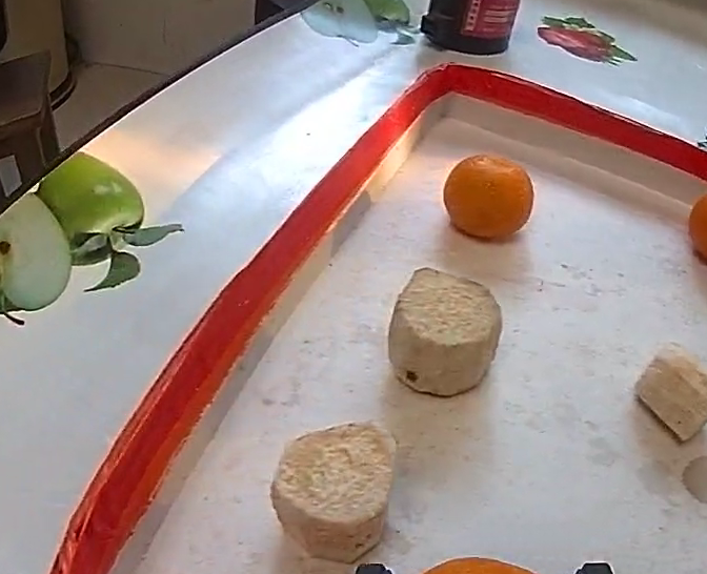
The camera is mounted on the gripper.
Of the spot at pixel x=479, y=409 and the spot at pixel x=470, y=227, the lower depth value goes to the spot at pixel x=479, y=409.
From the lens, the spot at pixel x=52, y=390 is about 195 mm away.
Seen from the camera, the spot at pixel x=612, y=324 lies at a depth of 229 mm.
Comparing the spot at pixel x=87, y=431 with the spot at pixel x=459, y=253, the nearer to the camera is the spot at pixel x=87, y=431.
The segment joining the spot at pixel x=198, y=75 and the spot at pixel x=470, y=227 has a length of 157 mm.
The vector from the spot at pixel x=479, y=409 to the spot at pixel x=87, y=431 has a length of 123 mm.
